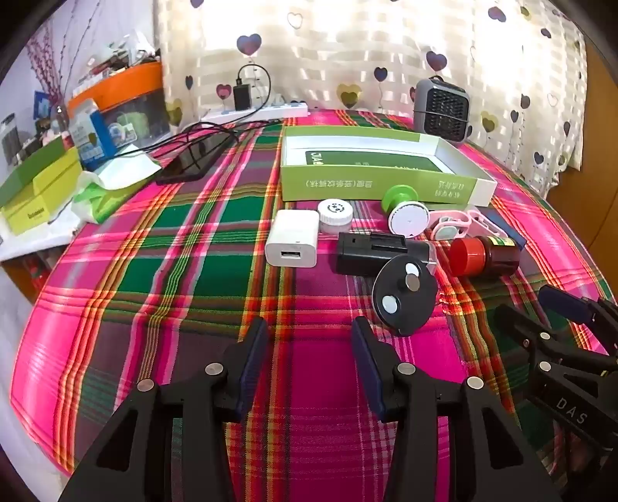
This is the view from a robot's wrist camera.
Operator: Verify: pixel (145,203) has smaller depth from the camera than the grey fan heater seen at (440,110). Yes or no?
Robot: yes
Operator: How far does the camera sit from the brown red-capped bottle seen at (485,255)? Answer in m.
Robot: The z-distance from the camera to the brown red-capped bottle seen at (485,255) is 0.131 meters.
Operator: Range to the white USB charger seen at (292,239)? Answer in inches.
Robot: From where the picture was taken, the white USB charger seen at (292,239) is about 5.8 inches away.
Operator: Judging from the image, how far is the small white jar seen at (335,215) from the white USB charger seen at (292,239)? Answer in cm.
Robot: A string stretched from the small white jar seen at (335,215) to the white USB charger seen at (292,239) would measure 4.1 centimeters.
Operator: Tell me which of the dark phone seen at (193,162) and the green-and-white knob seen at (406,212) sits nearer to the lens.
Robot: Of the dark phone seen at (193,162) and the green-and-white knob seen at (406,212), the one in front from the camera's view is the green-and-white knob.
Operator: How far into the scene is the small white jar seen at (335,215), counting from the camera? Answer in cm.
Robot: The small white jar seen at (335,215) is at a depth of 16.9 centimeters.
